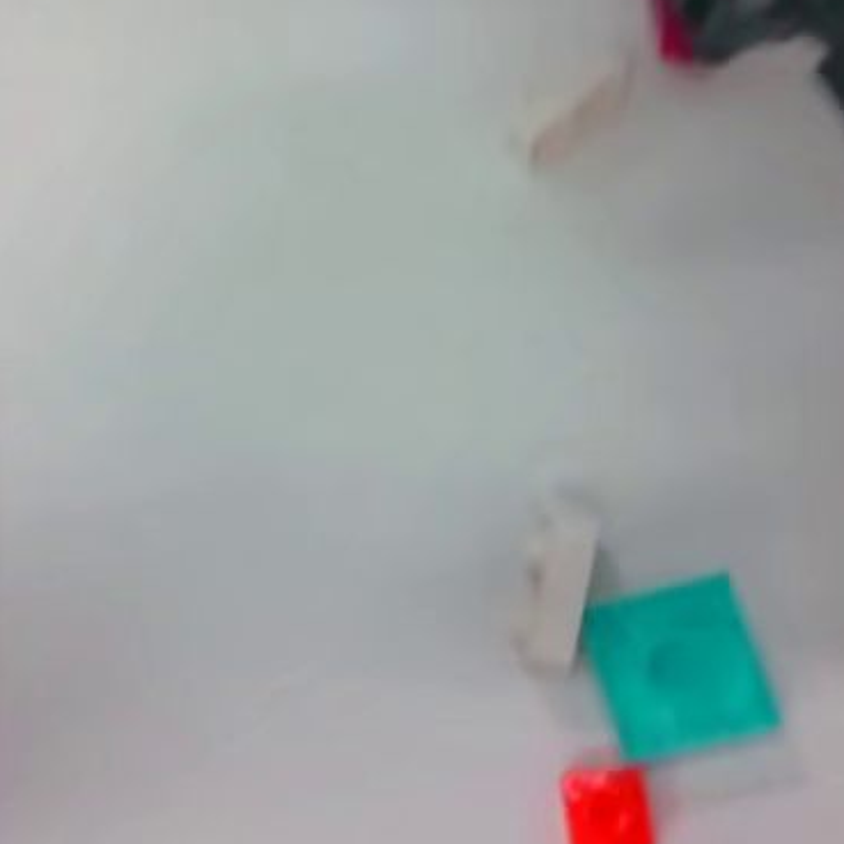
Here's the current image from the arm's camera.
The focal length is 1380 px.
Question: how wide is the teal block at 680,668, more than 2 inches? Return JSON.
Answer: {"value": false}

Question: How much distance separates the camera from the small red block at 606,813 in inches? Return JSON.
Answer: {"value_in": 10.8}

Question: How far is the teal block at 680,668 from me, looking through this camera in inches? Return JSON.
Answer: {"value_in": 11.1}

